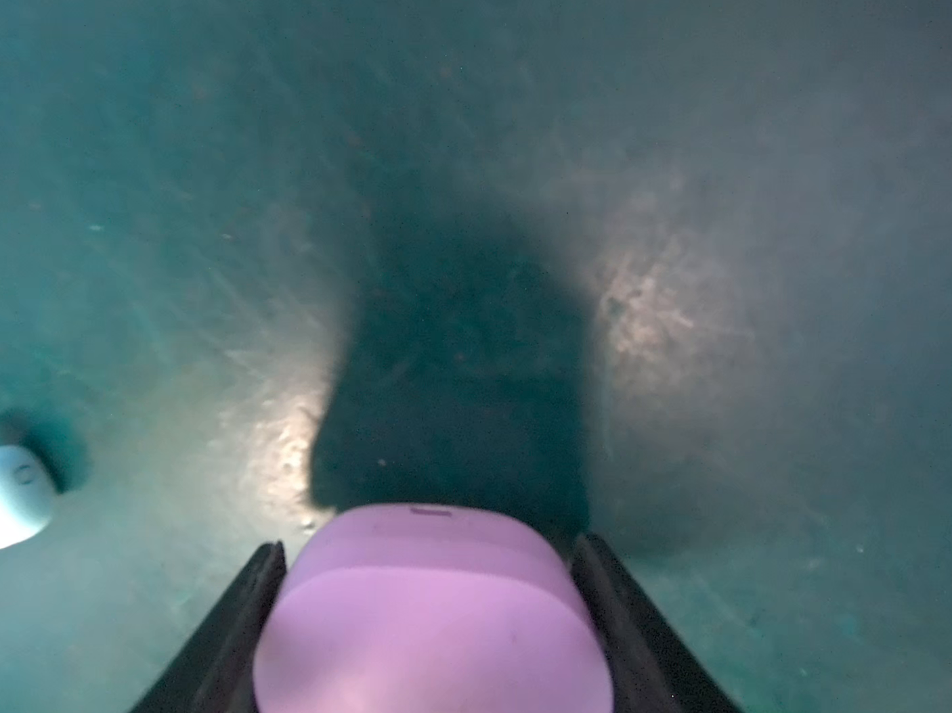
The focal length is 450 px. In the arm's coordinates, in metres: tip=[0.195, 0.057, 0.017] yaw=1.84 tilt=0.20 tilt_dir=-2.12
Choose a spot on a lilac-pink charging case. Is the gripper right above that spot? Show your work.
Lilac-pink charging case: pixel (435, 633)
Spot straight below the gripper: (434, 573)
Gap right in the image ≈ 0.002 m
Gap up in the image ≈ 0.008 m, ignoring height (the point only appears below the landing spot because of the viewpoint)
Image right, in the arm's axes = (cos(yaw), sin(yaw)) = (cos(1.84), sin(1.84)) = (-0.266, 0.964)
Image up, in the arm's axes = (-sin(yaw), cos(yaw)) = (-0.964, -0.266)
Move = gap right × image right + gap up × image up = 0.002 × (-0.266, 0.964) + 0.008 × (-0.964, -0.266) = (-0.008, 0.000) m
Target = tip + move = (0.195, 0.057) + (-0.008, 0.000) = (0.187, 0.057) m
Distance to move = √((-0.008)² + 0.000²) = 0.008 m
Lined up (within 0.02 m)? 0.008 < 0.02, so yes
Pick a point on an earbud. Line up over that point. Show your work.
Earbud: pixel (1, 496)
Spot straight below the gripper: (434, 573)
Gap right in the image ≈ -0.098 m
Gap up in the image ≈ 0.008 m
Image right, in the arm's axes = (cos(yaw), sin(yaw)) = (cos(1.84), sin(1.84)) = (-0.266, 0.964)
Image up, in the arm's axes = (-sin(yaw), cos(yaw)) = (-0.964, -0.266)
Move = gap right × image right + gap up × image up = -0.098 × (-0.266, 0.964) + 0.008 × (-0.964, -0.266) = (0.018, -0.097) m
Target = tip + move = (0.195, 0.057) + (0.018, -0.097) = (0.213, -0.040) m
Distance to move = √(0.018² + (-0.097)²) = 0.099 m
Already lined up (within 0.02 m)? 0.099 ≥ 0.02, so no
